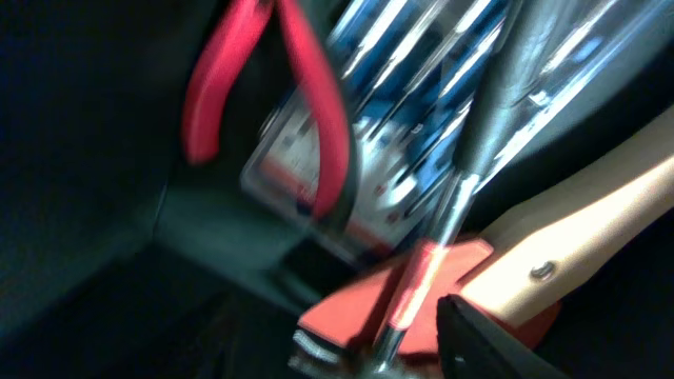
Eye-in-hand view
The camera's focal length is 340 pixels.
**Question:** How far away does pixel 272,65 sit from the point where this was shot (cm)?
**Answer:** 12.7 cm

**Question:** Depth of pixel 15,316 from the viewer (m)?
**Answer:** 0.106 m

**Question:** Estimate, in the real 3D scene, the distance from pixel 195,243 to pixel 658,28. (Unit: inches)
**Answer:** 7.5 in

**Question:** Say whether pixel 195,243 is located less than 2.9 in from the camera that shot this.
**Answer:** no

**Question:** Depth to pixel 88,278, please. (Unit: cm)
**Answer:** 12.9 cm

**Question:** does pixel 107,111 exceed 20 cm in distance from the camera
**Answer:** no

